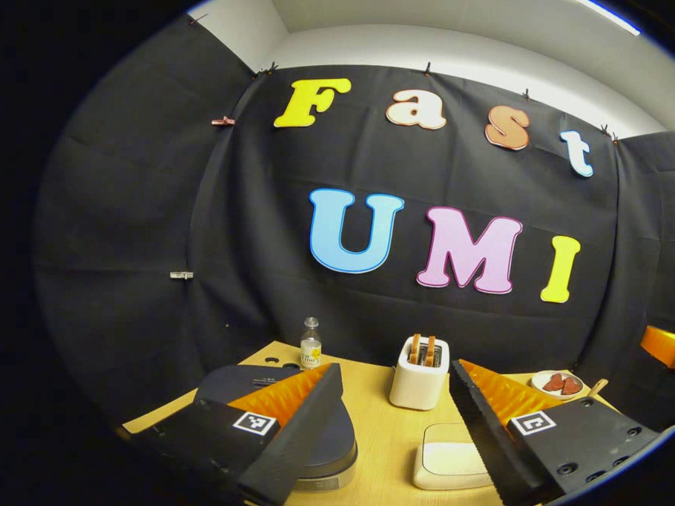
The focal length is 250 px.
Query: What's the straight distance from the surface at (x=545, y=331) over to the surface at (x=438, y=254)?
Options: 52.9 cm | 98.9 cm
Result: 52.9 cm
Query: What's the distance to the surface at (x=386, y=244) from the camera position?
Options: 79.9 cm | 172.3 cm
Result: 79.9 cm
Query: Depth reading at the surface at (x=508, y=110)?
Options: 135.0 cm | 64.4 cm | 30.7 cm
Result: 64.4 cm
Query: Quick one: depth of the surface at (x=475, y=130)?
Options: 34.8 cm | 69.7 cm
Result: 69.7 cm
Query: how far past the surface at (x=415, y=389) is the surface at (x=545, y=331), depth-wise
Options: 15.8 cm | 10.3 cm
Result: 10.3 cm
